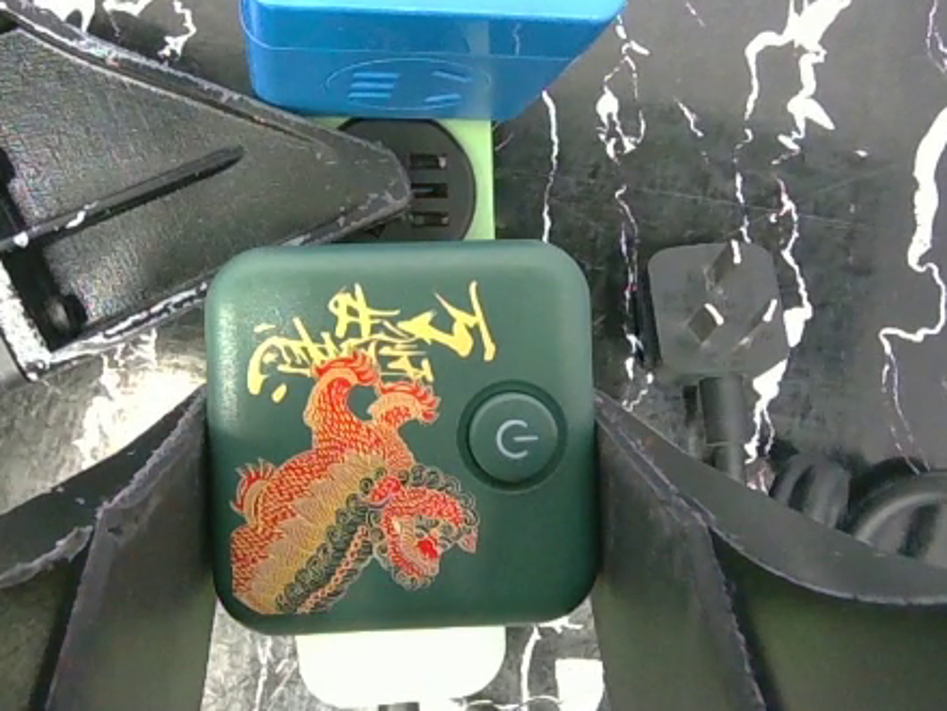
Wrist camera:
If a detector's box for the loose black plug at pixel x=711, y=313 landed squarely on the dark green plug at pixel x=362, y=356, is the box displaced to the left or right of where it belongs?
A) left
B) right
Answer:
A
A lid slides in horizontally and hides the loose black plug at pixel x=711, y=313 only after hiding the dark green plug at pixel x=362, y=356. From which side of the image does it enter: left or right?
A) right
B) left
Answer:
B
